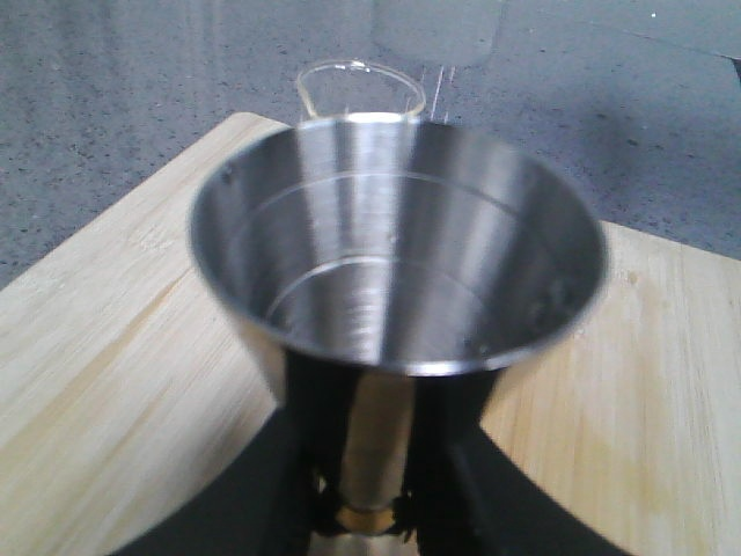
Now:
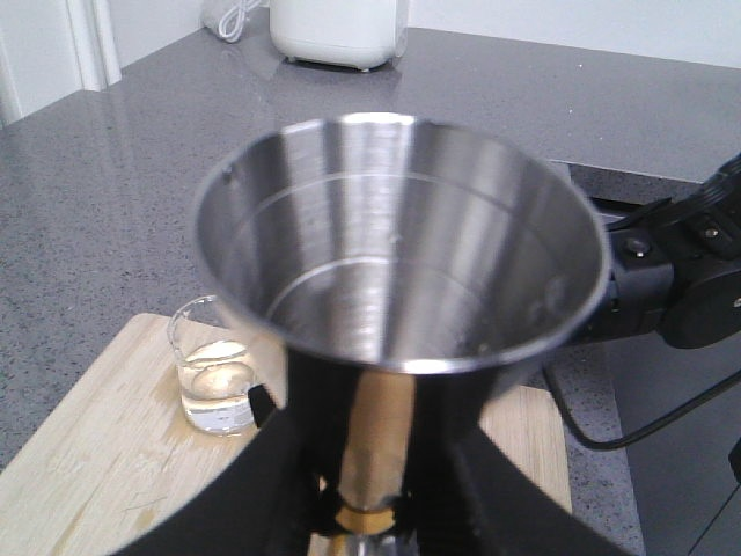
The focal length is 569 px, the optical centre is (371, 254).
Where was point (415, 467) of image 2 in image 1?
on the gripper
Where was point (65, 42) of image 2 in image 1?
out of view
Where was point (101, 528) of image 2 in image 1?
[192, 310]
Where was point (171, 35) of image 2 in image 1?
out of view
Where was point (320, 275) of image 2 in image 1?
moved
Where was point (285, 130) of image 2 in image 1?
moved
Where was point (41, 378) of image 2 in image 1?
[123, 163]
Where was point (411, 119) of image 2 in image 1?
moved
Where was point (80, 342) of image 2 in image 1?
[169, 137]
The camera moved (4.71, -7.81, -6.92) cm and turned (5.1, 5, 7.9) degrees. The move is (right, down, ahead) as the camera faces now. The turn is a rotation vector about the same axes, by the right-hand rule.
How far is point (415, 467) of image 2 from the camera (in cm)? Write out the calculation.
Same point in image 1: it moves with the camera, so can't triangulate
Estimated depth ≈ 7.8 cm
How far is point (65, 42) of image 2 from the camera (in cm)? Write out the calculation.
Same point in image 1: out of view, so can't triangulate
Estimated depth ≈ 71.8 cm
